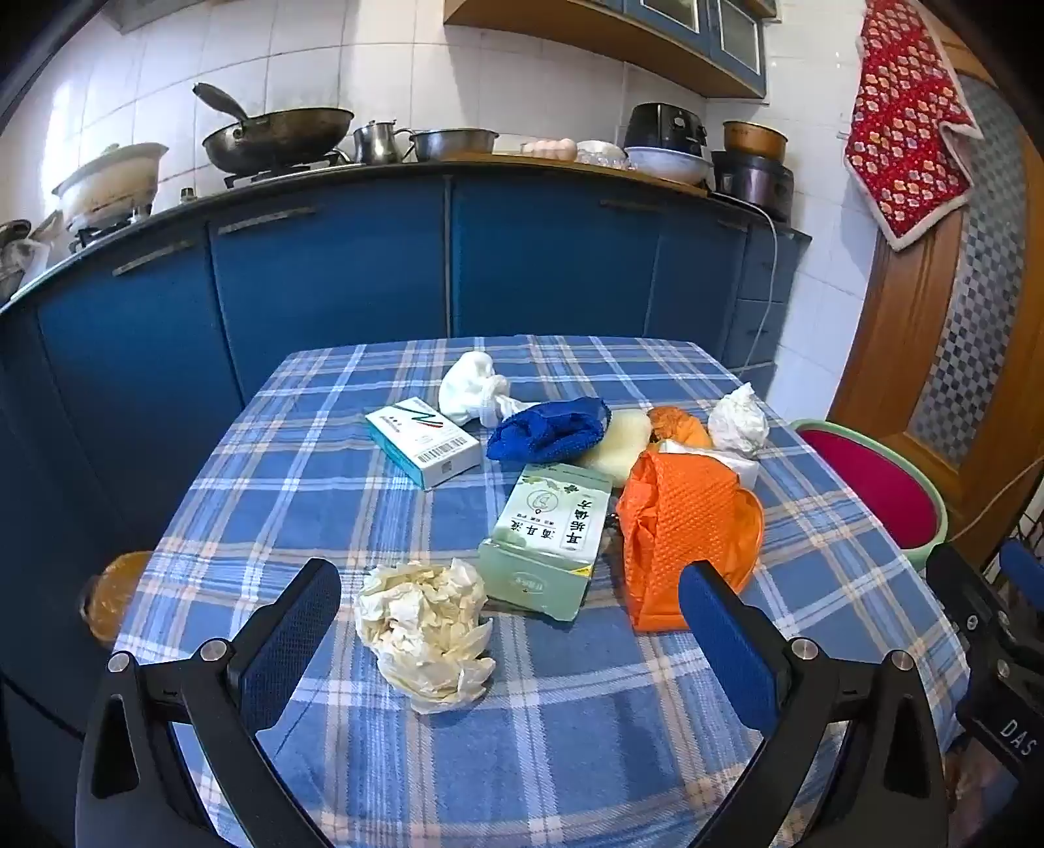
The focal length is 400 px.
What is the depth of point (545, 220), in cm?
63.1
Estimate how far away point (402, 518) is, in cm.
24.6
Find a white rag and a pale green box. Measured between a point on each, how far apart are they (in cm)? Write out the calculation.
White rag: at (415, 610), depth ≈ 14.5 cm
Pale green box: at (538, 554), depth ≈ 19.6 cm
Difference across the image ≈ 5.2 cm
Depth difference = 19.6 - 14.5 = 5.1 cm
Distance = √(difference across the image² + depth difference²) = √(5.2² + 5.1²) = 7.3 cm
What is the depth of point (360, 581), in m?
0.20
